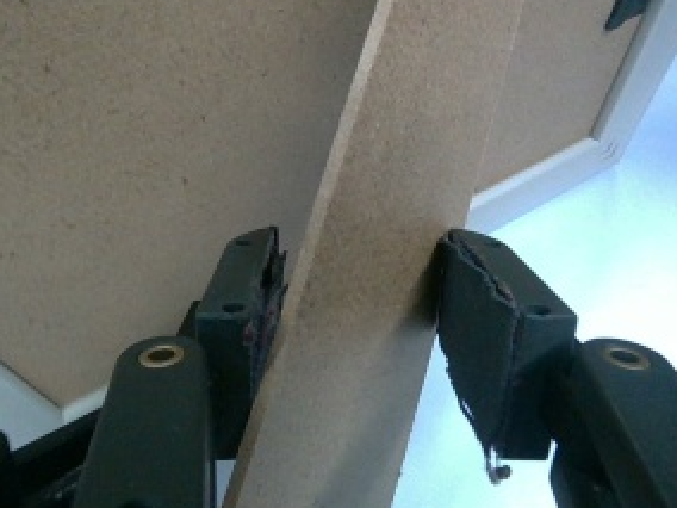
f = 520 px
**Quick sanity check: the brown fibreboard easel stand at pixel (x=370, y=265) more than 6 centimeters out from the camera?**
Yes

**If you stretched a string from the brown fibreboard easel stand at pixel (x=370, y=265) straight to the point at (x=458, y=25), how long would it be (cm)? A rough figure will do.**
Straight line: 5 centimeters.

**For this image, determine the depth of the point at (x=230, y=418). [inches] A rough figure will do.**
3 inches from the camera.

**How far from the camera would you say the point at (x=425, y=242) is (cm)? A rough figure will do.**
Somewhere near 9 centimeters.

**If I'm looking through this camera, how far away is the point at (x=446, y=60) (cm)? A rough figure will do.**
9 centimeters or so.

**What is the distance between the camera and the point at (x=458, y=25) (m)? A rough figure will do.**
It's roughly 0.09 meters from the lens.

